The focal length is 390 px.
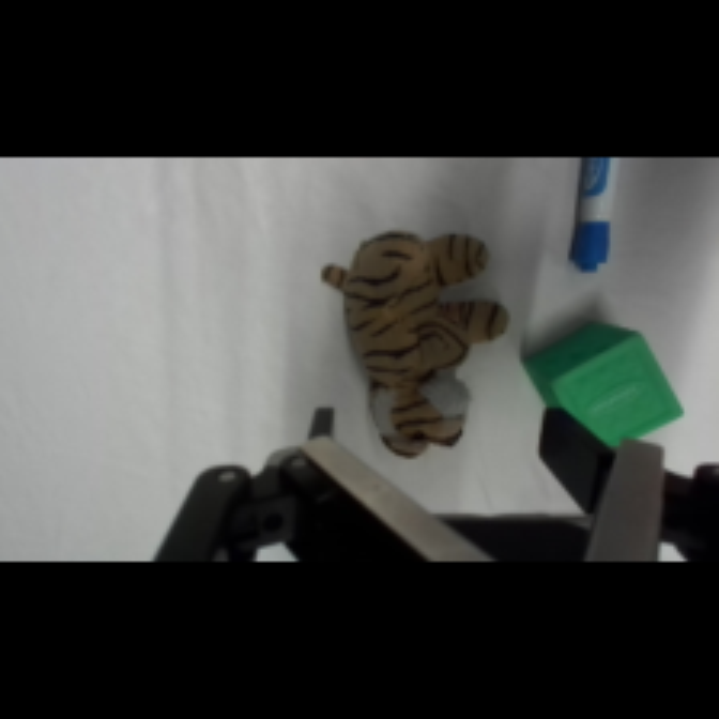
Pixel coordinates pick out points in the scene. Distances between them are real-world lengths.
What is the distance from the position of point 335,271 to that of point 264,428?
0.13 meters

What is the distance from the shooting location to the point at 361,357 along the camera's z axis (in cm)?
23.3

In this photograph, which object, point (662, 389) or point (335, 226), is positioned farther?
point (335, 226)

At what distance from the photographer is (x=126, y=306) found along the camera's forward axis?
10.97 inches

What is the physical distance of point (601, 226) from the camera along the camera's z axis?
0.23m

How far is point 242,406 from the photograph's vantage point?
0.946ft

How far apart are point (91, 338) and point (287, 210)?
0.571 feet

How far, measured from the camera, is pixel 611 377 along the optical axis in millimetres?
214

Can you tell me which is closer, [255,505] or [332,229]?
[255,505]

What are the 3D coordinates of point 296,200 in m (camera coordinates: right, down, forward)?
(-0.042, -0.107, 0.254)

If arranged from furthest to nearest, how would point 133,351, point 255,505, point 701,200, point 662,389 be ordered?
point 133,351
point 701,200
point 662,389
point 255,505

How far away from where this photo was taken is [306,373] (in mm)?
279

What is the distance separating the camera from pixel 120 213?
0.26m

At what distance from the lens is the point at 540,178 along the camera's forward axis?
0.786 feet

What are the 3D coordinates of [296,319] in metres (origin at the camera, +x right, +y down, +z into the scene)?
(-0.045, -0.031, 0.271)

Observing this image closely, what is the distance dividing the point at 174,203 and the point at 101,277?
0.253 ft

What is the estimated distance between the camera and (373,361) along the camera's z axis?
22.4cm

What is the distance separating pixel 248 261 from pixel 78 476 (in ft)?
0.74

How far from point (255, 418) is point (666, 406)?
25.9cm

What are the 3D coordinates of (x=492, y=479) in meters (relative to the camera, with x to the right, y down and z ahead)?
(0.097, 0.085, 0.286)

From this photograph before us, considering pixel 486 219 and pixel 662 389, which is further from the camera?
pixel 486 219

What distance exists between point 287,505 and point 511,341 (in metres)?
0.21

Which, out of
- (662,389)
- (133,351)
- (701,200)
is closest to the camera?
(662,389)
